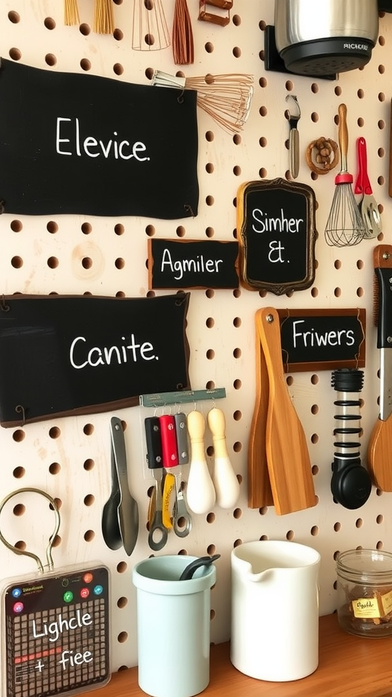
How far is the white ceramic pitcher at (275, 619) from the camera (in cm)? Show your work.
Edge pixels: (275, 540), (275, 682)
True span ≈ 20.8 cm
Apparent span = 682 − 540 = 142 px
Focal length ≈ 780 px
Distance from the camera = focal length × true span ÷ apparent span = 780 × 20.8 ÷ 142 = 114.3 cm
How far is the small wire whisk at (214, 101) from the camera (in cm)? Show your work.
Edge pixels: (151, 83), (253, 86)
True span ≈ 16.0 cm
Apparent span = √((253 − 151)² + (86 − 83)²) = 102 px
Distance from the camera = focal length × true span ÷ apparent span = 780 × 16.0 ÷ 102 = 122.4 cm
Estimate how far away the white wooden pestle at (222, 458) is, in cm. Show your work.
Edge pixels: (215, 407), (230, 508)
True span ≈ 15.7 cm
Apparent span = √((230 − 215)² + (508 − 407)²) = 102 px
Distance from the camera = focal length × true span ÷ apparent span = 780 × 15.7 ÷ 102 = 120.1 cm
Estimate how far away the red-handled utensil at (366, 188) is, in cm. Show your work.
Edge pixels: (356, 140), (375, 238)
True span ≈ 17.5 cm
Apparent span = √((375 − 356)² + (238 − 140)²) = 100 px
Distance from the camera = focal length × true span ÷ apparent span = 780 × 17.5 ÷ 100 = 136.5 cm
